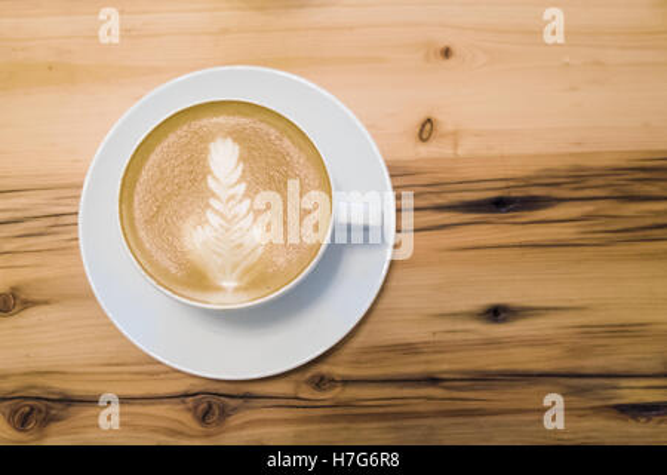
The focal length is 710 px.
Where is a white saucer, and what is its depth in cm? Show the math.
Location: (271, 319)
Opposite edges: (188, 370), (298, 79)
Size in pixels = √((298 − 188)² + (370 − 79)²) = 311 px
True size ≈ 15.3 cm
Distance from the camera = focal length × true size / size in pixels = 710 × 15.3 / 311 = 34.9 cm
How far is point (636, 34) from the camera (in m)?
0.384
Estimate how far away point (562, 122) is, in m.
0.379
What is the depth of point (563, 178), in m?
0.375
